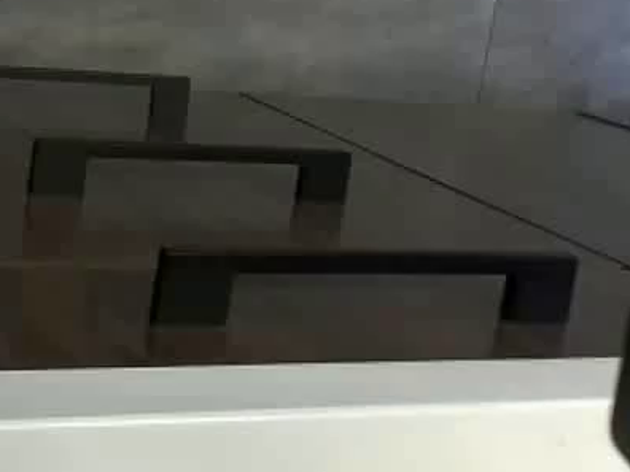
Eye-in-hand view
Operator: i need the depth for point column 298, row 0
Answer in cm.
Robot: 167.3 centimetres
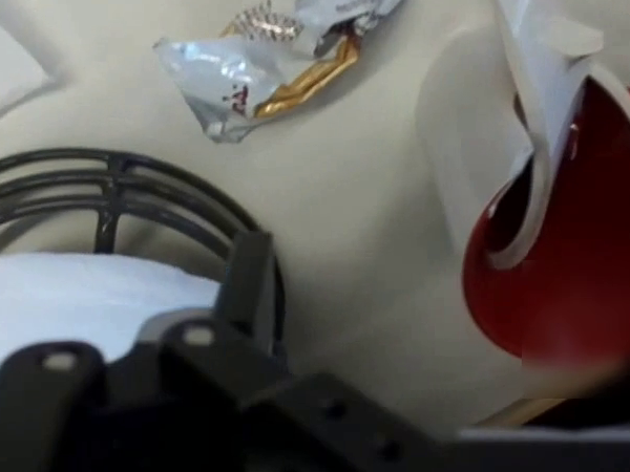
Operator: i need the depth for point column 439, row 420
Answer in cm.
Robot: 43.2 centimetres
